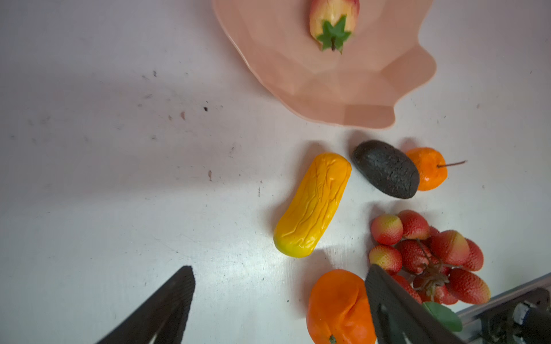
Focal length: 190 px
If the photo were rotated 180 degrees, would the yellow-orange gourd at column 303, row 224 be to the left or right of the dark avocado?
Right
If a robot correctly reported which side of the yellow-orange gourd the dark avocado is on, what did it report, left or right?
Right
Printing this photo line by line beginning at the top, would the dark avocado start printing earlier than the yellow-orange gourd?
Yes
